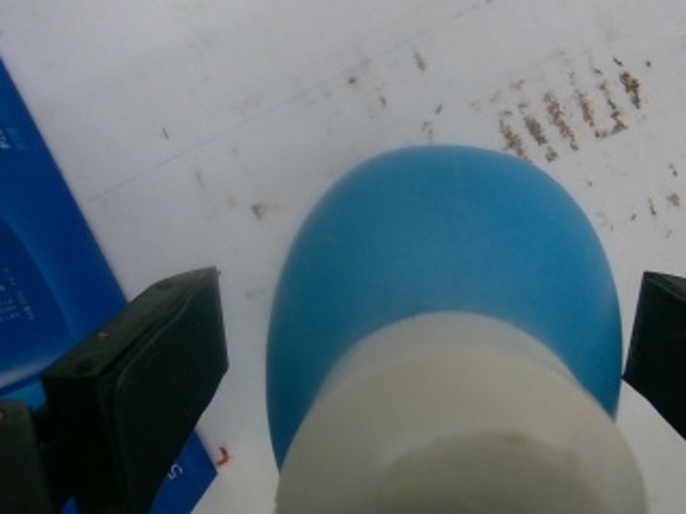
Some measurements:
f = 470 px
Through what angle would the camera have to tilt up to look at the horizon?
77°

